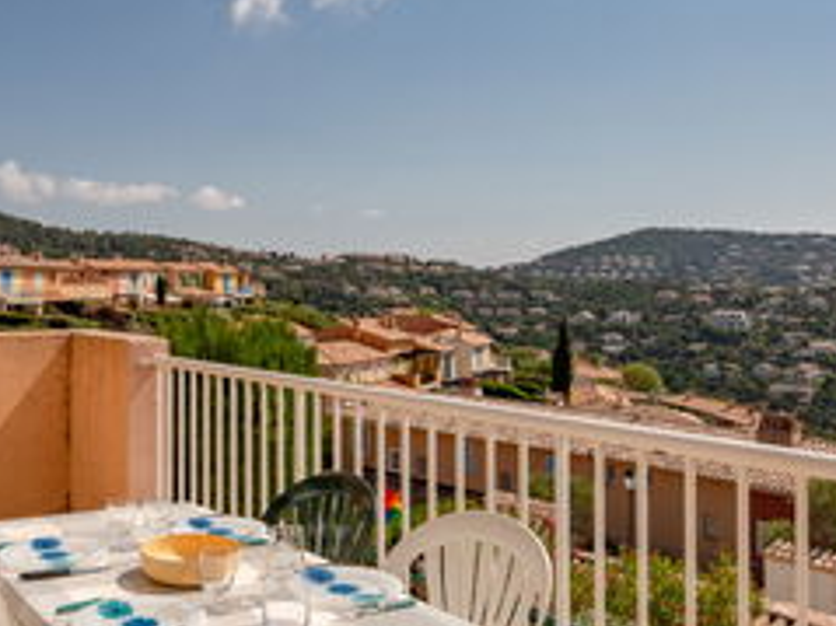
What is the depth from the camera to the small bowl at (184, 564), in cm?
198.5
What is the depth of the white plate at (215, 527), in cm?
244.7
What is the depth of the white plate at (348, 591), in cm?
193.1
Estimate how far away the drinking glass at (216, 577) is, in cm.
193.2
